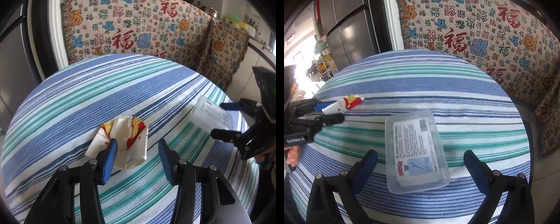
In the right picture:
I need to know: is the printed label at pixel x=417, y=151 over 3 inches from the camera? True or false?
True.
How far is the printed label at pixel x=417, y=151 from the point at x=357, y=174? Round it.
3 inches.
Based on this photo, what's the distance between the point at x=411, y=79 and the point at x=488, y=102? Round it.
6 inches.
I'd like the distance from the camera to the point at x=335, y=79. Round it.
11 inches.
